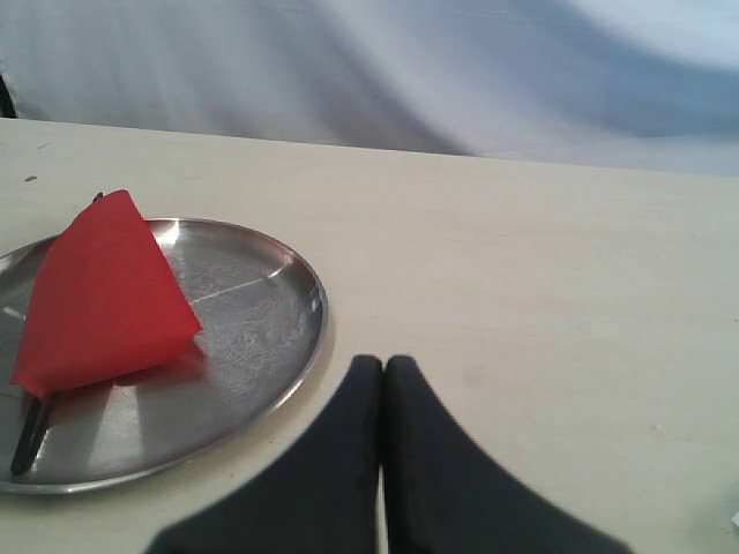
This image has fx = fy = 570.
* **larger camera distance point (435, 30) or point (718, 387):** point (435, 30)
* **measured depth of the flag located at (104, 296):** 37.5 cm
* **the flag located at (104, 296) to point (221, 180) straight line:** 25.5 cm
